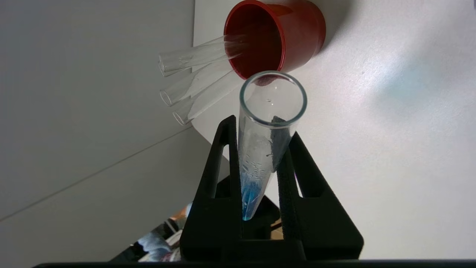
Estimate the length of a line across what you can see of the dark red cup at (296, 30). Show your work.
True size: about 8.9 cm
Edges: (244, 39), (325, 25)
Size in the image = sqrt((325 - 244)^2 + (39 - 25)^2) = 82 px
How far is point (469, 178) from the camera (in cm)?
22.9
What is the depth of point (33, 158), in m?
0.378
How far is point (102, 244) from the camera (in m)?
0.677
